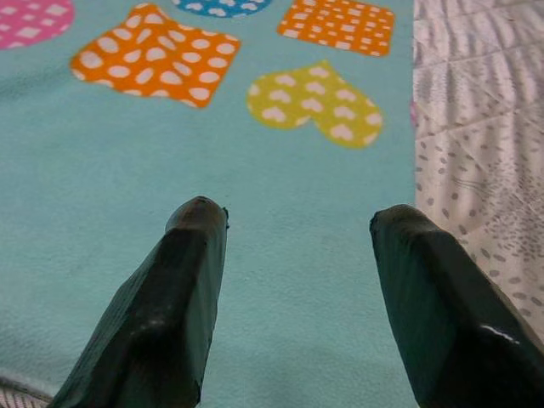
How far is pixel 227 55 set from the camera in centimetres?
36.3

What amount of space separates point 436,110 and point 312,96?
13.3cm

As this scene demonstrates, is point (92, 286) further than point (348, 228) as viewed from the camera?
No

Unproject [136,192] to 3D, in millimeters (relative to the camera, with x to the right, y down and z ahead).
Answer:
(-96, -7, 242)

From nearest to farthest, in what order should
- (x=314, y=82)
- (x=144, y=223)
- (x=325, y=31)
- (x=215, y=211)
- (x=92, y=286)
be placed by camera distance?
(x=215, y=211), (x=92, y=286), (x=144, y=223), (x=314, y=82), (x=325, y=31)

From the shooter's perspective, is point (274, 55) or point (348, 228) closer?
point (348, 228)

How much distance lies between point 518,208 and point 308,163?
0.184 meters

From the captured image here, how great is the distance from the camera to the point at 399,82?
37.2 centimetres

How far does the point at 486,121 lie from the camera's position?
357 millimetres

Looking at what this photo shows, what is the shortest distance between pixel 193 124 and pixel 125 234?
11.5 cm

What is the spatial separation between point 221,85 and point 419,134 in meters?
0.196

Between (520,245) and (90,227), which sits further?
(520,245)

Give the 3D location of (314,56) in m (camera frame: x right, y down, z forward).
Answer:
(0.046, -0.163, 0.382)

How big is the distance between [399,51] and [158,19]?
282mm

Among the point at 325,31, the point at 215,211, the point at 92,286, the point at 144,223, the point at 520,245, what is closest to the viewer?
the point at 215,211

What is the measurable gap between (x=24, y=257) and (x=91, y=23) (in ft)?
0.924

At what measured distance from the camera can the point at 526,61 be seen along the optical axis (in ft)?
1.444

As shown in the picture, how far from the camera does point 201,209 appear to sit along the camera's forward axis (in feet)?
0.297

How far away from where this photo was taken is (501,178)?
0.310 m

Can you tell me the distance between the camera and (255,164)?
27.3 cm

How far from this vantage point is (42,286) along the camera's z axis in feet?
0.646

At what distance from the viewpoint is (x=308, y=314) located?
0.685 feet

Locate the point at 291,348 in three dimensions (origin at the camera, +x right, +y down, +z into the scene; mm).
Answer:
(11, 83, 197)
